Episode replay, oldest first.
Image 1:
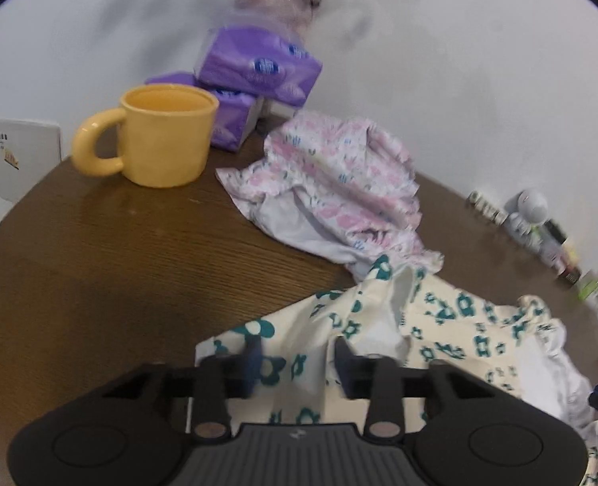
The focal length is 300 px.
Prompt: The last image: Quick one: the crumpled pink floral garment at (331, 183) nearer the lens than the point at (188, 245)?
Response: No.

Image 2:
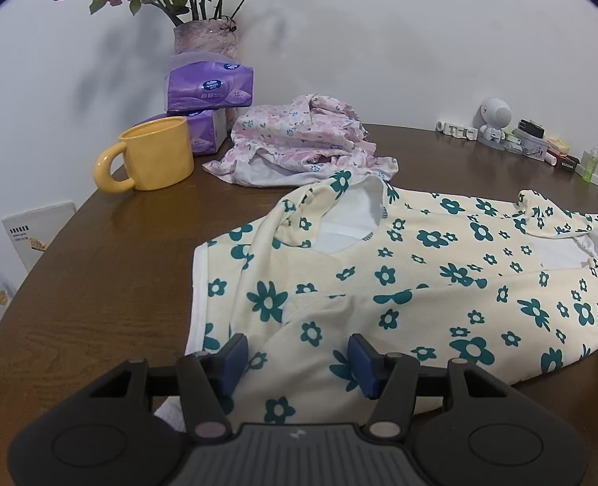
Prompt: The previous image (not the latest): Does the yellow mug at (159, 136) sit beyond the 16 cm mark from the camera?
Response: Yes.

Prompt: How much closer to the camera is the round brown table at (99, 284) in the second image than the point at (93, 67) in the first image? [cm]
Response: 24 cm.

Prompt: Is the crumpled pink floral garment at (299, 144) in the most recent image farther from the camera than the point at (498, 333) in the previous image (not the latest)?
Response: Yes.

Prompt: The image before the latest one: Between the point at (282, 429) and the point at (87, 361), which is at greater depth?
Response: The point at (87, 361).

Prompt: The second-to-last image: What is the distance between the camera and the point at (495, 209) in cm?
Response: 58 cm.

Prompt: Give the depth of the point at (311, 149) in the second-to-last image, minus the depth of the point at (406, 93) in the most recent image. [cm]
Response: -33 cm.

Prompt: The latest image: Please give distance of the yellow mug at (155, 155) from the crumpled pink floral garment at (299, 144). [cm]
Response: 18 cm.

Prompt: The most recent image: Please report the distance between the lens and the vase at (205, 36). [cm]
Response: 42 cm.

